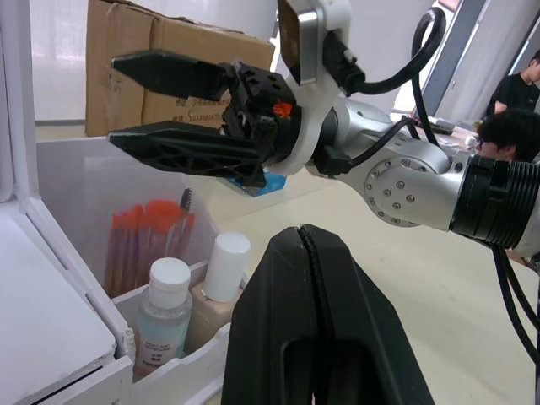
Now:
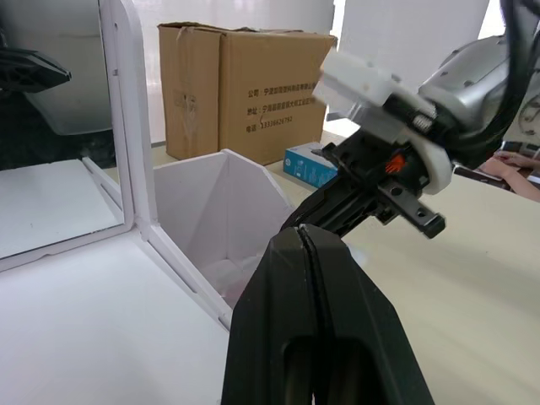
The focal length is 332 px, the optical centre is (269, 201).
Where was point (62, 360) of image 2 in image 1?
out of view
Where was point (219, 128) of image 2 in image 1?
[143, 114]
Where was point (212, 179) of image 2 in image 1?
[118, 162]
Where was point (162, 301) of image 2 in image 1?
[27, 276]
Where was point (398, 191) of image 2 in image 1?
moved
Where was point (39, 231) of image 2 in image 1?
out of view
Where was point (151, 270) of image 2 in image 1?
[22, 244]
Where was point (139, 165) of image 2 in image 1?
[21, 132]
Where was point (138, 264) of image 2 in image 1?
[9, 237]
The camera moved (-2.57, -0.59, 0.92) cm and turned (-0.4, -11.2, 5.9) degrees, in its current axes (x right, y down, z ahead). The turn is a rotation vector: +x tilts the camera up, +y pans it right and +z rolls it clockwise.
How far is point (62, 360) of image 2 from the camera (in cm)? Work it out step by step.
Same point in image 1: out of view, so can't triangulate
Depth by eye ≈ 13.7 cm
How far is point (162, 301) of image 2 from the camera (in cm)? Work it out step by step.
Same point in image 1: (27, 276)
Lens distortion: too large to triangulate
Depth by eye ≈ 16.9 cm
